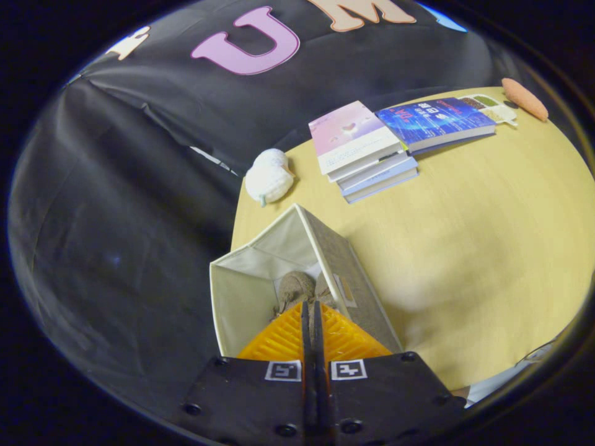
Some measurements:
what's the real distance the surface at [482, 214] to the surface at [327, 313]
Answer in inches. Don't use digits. Thirteen inches.
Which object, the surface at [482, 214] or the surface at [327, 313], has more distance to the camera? The surface at [482, 214].
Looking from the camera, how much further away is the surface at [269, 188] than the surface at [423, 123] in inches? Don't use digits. Eight inches.
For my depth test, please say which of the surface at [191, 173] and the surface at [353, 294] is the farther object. The surface at [191, 173].
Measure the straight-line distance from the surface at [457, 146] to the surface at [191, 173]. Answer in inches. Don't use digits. Thirty-five inches.
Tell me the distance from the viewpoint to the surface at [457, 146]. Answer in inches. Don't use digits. Thirteen inches.
